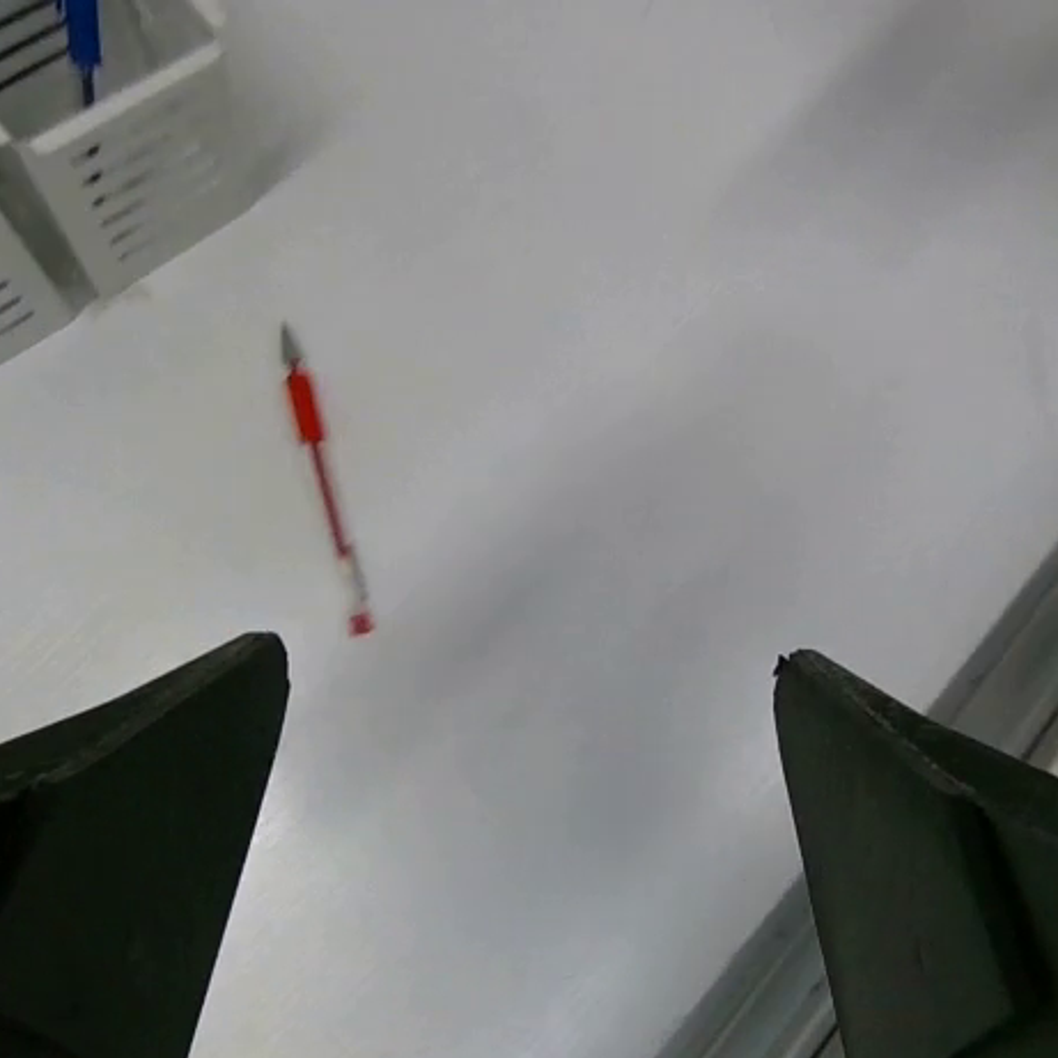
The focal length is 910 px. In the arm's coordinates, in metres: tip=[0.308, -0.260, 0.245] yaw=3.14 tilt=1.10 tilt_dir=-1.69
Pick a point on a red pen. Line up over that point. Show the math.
Red pen: at (299, 384)
Where the gripper would land: (423, 709)
Gap right in the image: about -0.057 m
Gap up in the image: about 0.135 m
Image right, in the arm's axes = (cos(yaw), sin(yaw)) = (cos(3.14), sin(3.14)) = (-1.000, 0.002)
Image up, in the arm's axes = (-sin(yaw), cos(yaw)) = (-0.002, -1.000)
Move = gap right * image right + gap up * image up = -0.057 * (-1.000, 0.002) + 0.135 * (-0.002, -1.000) = (0.057, -0.135) m
New position = tip + move = (0.308, -0.260) + (0.057, -0.135) = (0.365, -0.395) m
Distance to move = sqrt(0.057^2 + (-0.135)^2) = 0.147 m
Lined up already (within 0.02 m)? 0.147 >= 0.02, so no
